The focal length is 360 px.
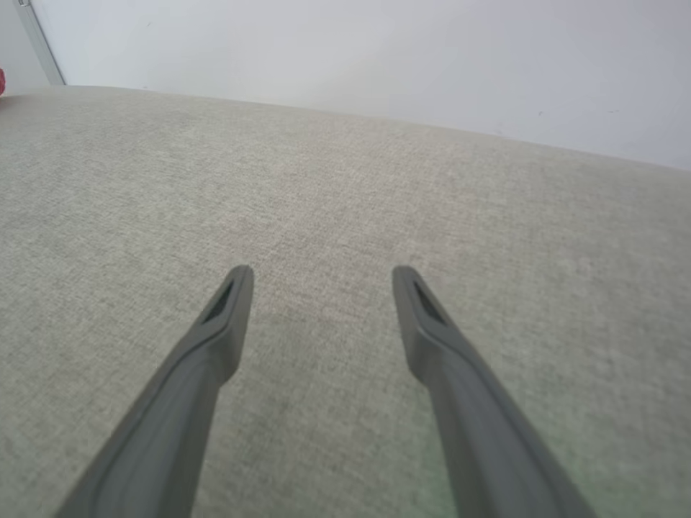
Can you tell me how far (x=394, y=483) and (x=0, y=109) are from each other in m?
0.479

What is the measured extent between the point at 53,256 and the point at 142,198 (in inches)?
2.01

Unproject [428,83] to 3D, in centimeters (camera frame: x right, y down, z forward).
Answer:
(10.5, -22.3, 44.8)

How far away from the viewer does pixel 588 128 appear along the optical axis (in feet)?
1.350

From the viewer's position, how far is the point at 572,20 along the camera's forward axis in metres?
0.361

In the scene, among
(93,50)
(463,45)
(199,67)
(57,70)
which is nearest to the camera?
(463,45)

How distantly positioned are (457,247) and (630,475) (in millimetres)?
88

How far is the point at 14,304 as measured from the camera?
0.392 ft

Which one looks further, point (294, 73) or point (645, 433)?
point (294, 73)

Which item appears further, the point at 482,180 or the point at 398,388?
the point at 482,180

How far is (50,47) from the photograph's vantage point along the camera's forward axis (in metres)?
0.689

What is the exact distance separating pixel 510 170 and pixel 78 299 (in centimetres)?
22.7

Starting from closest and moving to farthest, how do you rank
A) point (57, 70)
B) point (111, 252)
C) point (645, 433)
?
point (645, 433) → point (111, 252) → point (57, 70)

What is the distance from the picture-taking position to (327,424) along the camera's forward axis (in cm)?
9.3

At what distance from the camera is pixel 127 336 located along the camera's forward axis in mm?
111

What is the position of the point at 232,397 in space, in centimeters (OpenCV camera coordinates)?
(-3.2, 3.9, 9.8)

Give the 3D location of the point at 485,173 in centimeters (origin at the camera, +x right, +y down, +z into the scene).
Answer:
(8.0, -4.9, 20.6)

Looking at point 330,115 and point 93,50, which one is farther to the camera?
point 93,50

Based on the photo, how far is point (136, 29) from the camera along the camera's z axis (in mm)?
577

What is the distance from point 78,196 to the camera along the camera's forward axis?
0.575 feet

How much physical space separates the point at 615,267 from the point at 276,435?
0.141 metres

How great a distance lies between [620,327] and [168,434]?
0.445 feet

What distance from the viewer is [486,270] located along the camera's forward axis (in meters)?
0.139
